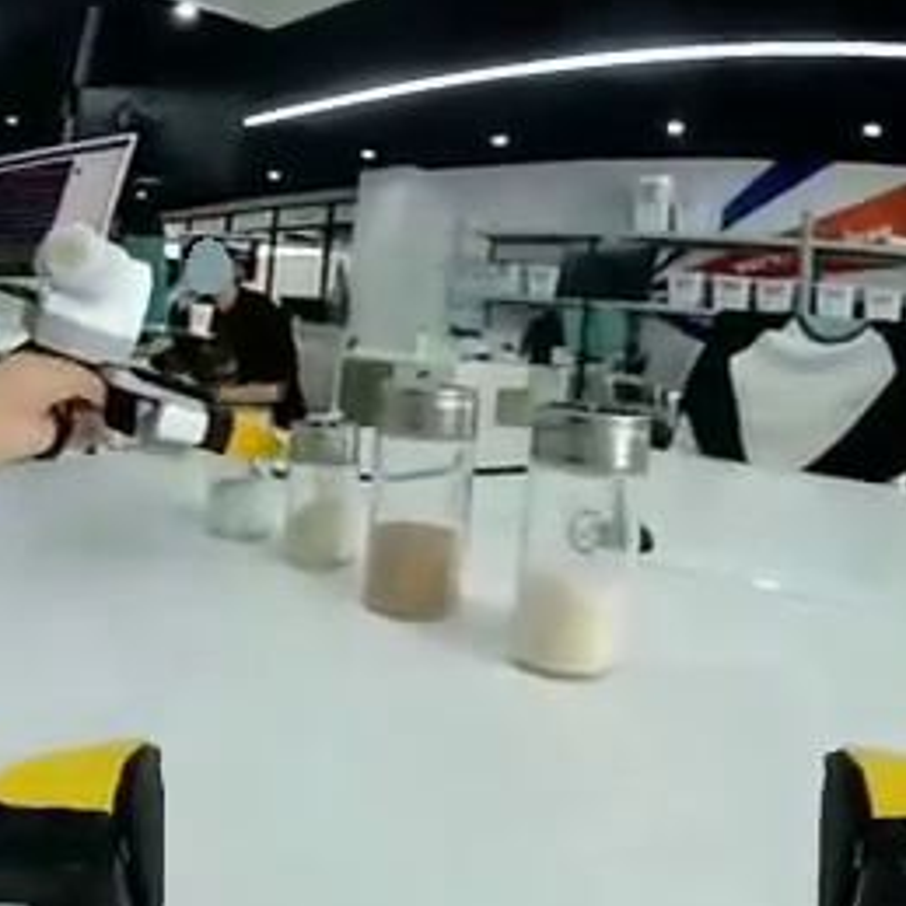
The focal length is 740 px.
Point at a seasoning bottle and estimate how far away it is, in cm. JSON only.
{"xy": [589, 453], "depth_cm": 31.4}
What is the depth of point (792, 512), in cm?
74.5
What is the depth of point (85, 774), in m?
0.089
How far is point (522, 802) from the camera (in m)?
0.227
